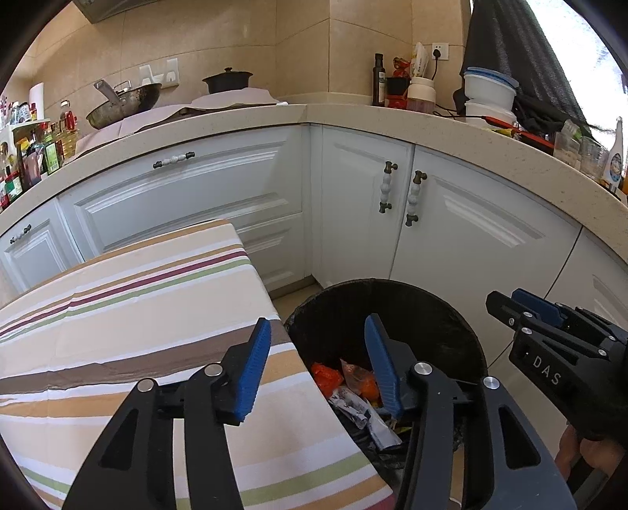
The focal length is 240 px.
> Please determine how far apart the striped tablecloth at (118, 314) and the spot at (296, 320) are.
about 228 millimetres
> How far apart, point to point, are the spot at (194, 124) and the trash bin at (451, 314)?
about 690 millimetres
> I want to know how far the spot at (376, 195) is from the spot at (408, 67).
about 641 millimetres
> For this image, determine the depth of the trash bin at (451, 314).
about 311 millimetres
> What's the z-distance of the striped tablecloth at (118, 314) from the camera?
about 205 millimetres
> Find the distance between the spot at (448, 172) and the spot at (242, 441).
about 462 millimetres
